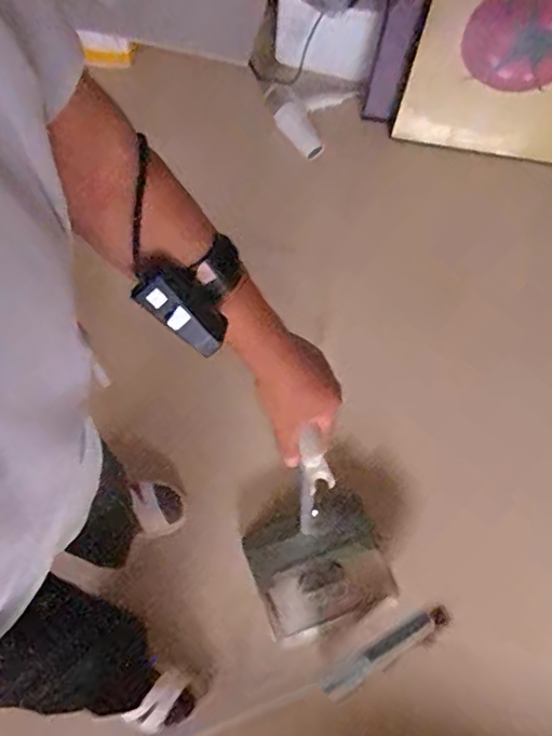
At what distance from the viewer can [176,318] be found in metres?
0.437

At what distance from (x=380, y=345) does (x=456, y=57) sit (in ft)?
2.617

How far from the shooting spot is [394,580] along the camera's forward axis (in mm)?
1250

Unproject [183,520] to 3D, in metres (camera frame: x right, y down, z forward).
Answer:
(-0.196, 0.322, 1.295)

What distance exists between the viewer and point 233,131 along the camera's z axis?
1.826 metres

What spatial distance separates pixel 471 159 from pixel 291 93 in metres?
0.521

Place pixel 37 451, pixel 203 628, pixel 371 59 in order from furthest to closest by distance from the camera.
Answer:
pixel 371 59 → pixel 203 628 → pixel 37 451

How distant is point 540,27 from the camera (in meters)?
1.320

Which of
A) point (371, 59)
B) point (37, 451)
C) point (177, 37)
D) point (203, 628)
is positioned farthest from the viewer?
point (177, 37)

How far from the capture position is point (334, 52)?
5.327 feet

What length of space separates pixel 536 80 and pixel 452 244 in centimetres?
46.8

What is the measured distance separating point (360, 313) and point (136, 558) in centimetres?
101.6

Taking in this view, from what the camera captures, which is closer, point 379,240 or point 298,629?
point 298,629

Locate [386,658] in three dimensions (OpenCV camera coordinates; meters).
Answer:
(0.217, 0.575, 1.223)

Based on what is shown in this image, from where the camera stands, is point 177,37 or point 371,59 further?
point 177,37

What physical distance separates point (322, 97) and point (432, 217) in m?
0.450

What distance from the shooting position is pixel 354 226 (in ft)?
6.128

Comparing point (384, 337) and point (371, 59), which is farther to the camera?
point (384, 337)

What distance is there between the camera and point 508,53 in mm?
1404

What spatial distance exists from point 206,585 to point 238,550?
92mm

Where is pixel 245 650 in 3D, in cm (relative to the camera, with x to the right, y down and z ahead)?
(-5.9, 55.2, 120.5)

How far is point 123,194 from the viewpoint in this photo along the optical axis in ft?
1.337

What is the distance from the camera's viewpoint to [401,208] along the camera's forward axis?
179.4cm
